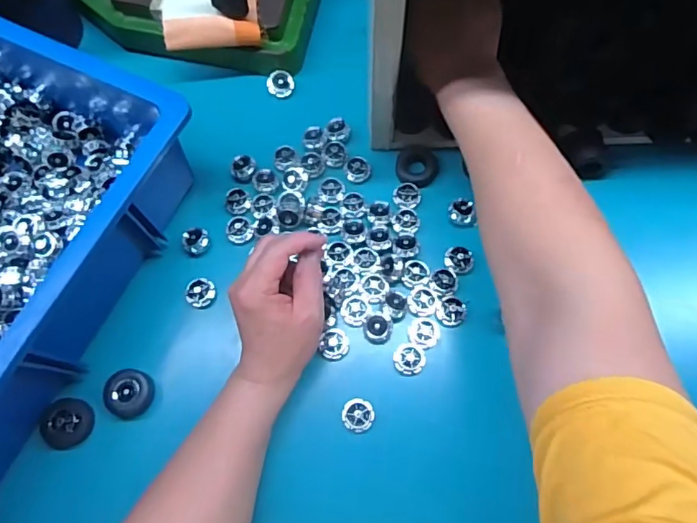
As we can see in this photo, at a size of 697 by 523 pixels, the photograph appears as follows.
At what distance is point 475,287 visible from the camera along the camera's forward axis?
456mm

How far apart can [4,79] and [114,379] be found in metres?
0.320

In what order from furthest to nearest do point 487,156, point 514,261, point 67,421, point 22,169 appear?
point 22,169
point 67,421
point 487,156
point 514,261

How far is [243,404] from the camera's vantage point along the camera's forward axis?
393 mm

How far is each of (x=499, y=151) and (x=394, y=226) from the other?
0.436ft

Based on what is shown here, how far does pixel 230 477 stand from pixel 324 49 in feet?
1.389

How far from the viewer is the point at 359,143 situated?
0.510 meters

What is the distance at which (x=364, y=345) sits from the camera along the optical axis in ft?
1.484

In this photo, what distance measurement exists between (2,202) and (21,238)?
61 mm

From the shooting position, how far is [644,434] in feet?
0.789

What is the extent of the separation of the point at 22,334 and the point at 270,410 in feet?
0.599

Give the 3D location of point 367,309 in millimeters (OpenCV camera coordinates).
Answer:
(17, 43, 452)

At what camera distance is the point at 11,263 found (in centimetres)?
45.7

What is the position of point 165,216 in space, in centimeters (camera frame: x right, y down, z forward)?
(-16.9, -4.2, 47.3)

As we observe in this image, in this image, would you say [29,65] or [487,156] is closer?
[487,156]

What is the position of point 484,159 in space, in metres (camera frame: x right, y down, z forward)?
(0.101, -0.076, 0.381)

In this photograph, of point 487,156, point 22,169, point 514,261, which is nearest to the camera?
point 514,261

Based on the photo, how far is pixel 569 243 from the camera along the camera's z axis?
0.326 metres

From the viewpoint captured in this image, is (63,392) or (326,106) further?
(326,106)

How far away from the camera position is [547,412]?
27.2cm

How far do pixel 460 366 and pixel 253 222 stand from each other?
0.749 ft

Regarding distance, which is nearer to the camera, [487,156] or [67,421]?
[487,156]

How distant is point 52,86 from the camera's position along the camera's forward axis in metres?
0.494
